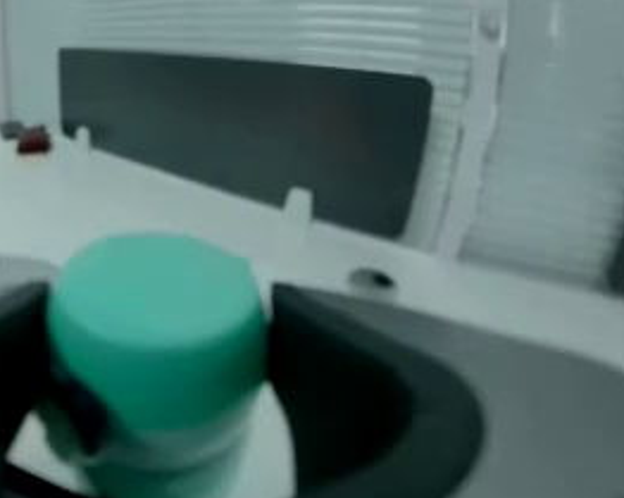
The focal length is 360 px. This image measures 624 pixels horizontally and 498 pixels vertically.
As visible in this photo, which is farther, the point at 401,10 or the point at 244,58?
the point at 244,58

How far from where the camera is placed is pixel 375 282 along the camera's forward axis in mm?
510

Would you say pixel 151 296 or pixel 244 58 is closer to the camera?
pixel 151 296

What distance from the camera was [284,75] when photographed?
50.2 cm

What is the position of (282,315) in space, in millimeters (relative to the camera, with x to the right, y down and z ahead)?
(-7, 17, 99)

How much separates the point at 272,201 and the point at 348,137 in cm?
16.9

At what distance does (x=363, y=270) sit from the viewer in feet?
1.743

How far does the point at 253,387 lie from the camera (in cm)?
9.8

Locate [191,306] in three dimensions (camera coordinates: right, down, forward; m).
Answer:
(-0.026, 0.014, 0.083)

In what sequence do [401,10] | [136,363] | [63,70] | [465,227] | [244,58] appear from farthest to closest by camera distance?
1. [63,70]
2. [465,227]
3. [244,58]
4. [401,10]
5. [136,363]

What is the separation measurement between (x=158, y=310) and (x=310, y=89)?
1.608ft

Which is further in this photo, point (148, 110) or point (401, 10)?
point (148, 110)

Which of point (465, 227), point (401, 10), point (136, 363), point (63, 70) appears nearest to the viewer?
point (136, 363)

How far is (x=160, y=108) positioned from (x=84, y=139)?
0.868 ft

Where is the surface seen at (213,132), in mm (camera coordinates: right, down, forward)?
(-161, -195, 583)

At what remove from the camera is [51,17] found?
1.985 ft

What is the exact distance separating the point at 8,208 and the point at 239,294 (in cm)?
57.7

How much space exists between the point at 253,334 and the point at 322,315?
0.056 feet

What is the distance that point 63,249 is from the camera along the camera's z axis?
16.25 inches

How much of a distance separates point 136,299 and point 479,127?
0.521 m

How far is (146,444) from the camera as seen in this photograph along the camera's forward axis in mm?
82

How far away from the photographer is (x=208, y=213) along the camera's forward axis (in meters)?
0.574

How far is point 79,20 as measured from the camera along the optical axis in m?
0.587
